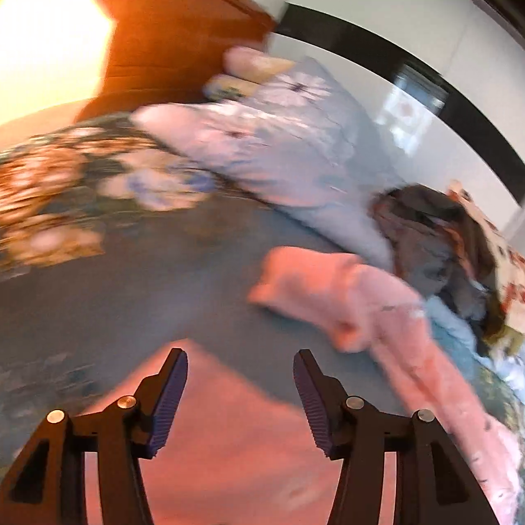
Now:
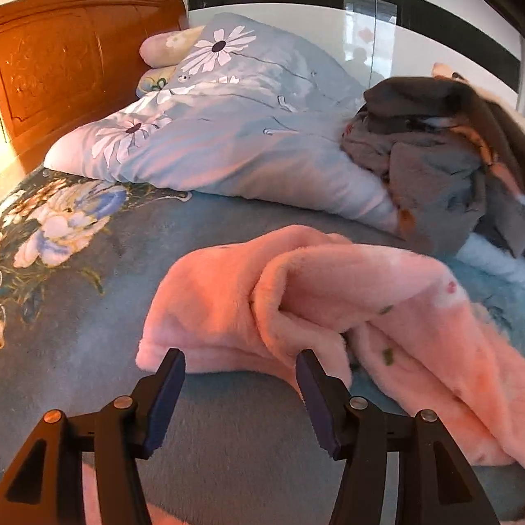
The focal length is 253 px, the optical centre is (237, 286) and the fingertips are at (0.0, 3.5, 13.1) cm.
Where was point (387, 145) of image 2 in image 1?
[402, 226]
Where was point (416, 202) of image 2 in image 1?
[410, 266]
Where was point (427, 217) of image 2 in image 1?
[413, 277]
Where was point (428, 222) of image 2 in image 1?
[413, 280]
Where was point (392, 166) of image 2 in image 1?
[402, 241]
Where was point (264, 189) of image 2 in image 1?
[323, 226]
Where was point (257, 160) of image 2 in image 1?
[325, 206]
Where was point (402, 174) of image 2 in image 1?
[406, 247]
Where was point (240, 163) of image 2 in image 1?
[313, 203]
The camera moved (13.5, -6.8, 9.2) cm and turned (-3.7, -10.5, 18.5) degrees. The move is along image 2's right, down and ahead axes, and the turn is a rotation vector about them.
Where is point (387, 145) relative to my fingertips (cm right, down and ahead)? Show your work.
Match in image 1: (402, 226)
Lens distortion: too large to triangulate
Estimated depth ≈ 21.2 cm
Right of the camera ≈ 16.8 cm
Down from the camera ≈ -15.8 cm
From the fingertips = (right, down, depth) − fingertips = (16.8, -15.8, 21.2) − (0.0, 3.5, 13.1) = (16.8, -19.3, 8.1) cm
Between the fingers? no
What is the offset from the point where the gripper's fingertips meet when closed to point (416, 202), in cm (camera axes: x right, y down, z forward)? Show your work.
Match in image 1: (410, 266)
Lens distortion: too large to triangulate
Estimated depth ≈ 18.5 cm
Right of the camera ≈ 17.0 cm
Down from the camera ≈ -8.0 cm
From the fingertips = (right, down, depth) − fingertips = (17.0, -8.0, 18.5) − (0.0, 3.5, 13.1) = (17.0, -11.5, 5.4) cm
Between the fingers? no
